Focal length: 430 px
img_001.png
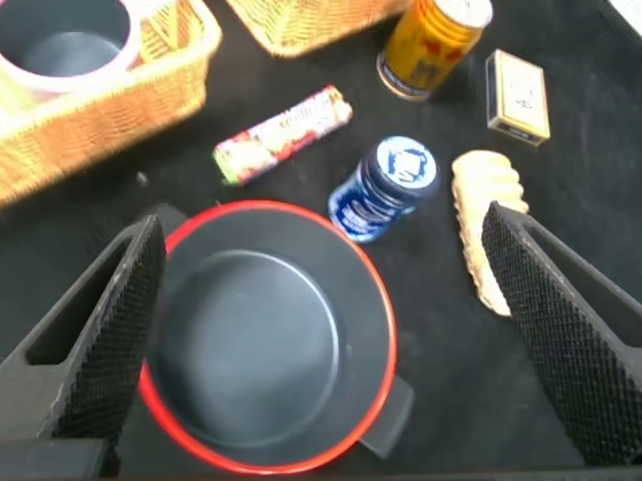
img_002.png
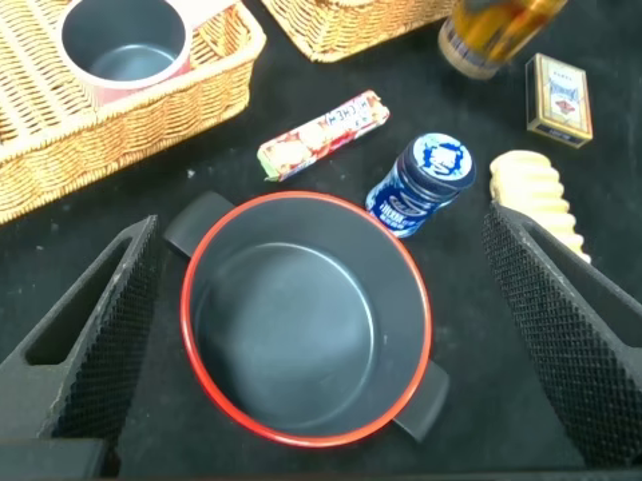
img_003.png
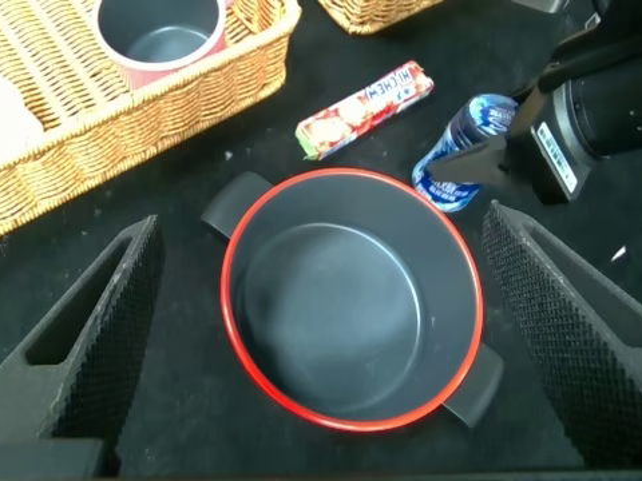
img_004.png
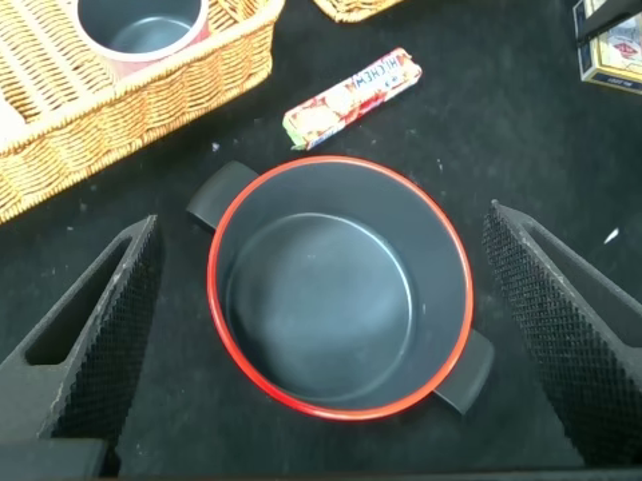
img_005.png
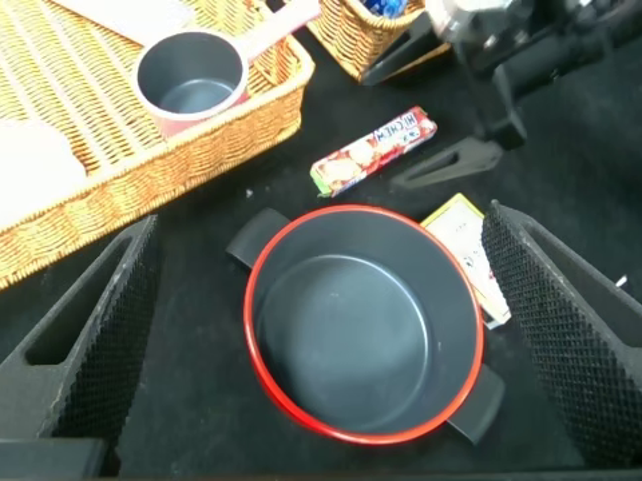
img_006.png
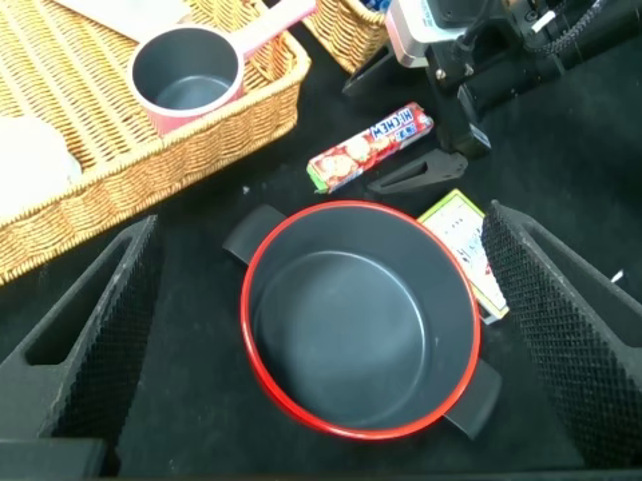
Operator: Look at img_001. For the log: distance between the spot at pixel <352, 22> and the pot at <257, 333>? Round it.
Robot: approx. 31 centimeters
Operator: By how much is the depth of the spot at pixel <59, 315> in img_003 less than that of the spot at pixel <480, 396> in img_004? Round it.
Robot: 22 centimeters
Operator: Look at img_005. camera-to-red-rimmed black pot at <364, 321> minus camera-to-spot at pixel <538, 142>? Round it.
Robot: approx. -11 centimeters
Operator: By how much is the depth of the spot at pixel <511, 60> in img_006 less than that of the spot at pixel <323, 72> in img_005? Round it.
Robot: 14 centimeters
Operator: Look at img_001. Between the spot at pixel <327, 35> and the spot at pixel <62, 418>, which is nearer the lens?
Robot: the spot at pixel <62, 418>
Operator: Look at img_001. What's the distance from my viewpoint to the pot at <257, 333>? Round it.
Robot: approx. 29 centimeters
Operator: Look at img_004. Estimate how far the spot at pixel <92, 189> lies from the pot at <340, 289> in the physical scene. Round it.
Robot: approx. 19 centimeters
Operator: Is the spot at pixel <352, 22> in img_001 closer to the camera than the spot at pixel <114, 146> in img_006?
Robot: no
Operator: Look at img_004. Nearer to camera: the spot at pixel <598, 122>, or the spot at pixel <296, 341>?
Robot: the spot at pixel <296, 341>
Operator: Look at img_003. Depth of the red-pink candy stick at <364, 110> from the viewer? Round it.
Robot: approx. 34 centimeters
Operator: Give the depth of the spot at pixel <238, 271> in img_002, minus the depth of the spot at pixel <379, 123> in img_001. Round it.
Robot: -10 centimeters
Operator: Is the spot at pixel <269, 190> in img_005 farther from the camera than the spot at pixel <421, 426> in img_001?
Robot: yes
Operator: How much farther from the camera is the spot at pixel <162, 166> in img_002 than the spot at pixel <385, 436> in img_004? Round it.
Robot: 5 centimeters
